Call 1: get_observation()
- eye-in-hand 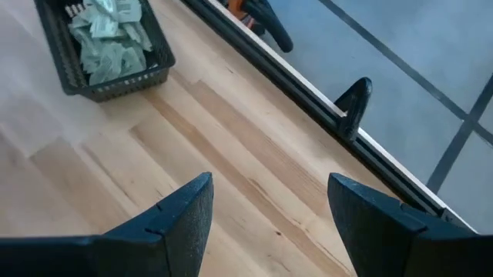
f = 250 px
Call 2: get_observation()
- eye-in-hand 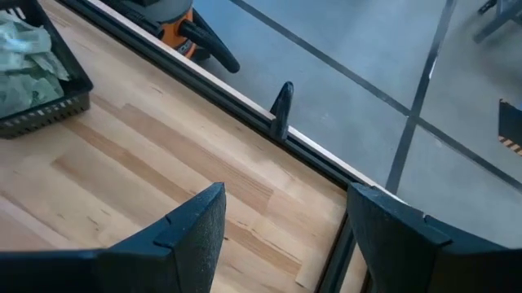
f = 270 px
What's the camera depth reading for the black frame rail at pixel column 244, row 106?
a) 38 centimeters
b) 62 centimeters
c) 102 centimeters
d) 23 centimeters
a)
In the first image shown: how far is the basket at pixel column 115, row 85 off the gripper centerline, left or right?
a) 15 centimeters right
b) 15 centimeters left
b)
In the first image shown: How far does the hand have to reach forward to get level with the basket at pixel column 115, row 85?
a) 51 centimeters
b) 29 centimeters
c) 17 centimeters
c)
